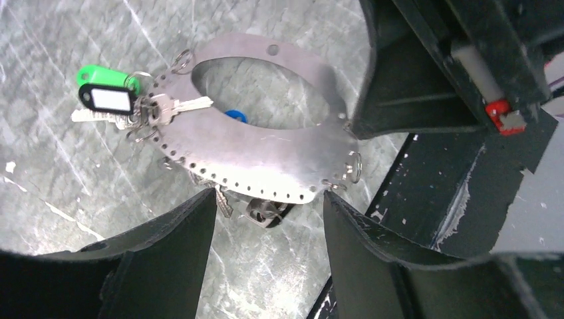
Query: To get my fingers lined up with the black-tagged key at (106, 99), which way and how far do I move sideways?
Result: 4.6 inches to the left.
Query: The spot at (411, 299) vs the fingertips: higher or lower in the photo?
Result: Lower.
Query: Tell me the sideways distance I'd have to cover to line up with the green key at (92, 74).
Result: 5.4 inches to the left.
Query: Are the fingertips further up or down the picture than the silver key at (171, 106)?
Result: Down.
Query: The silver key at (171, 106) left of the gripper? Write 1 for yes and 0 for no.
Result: 1
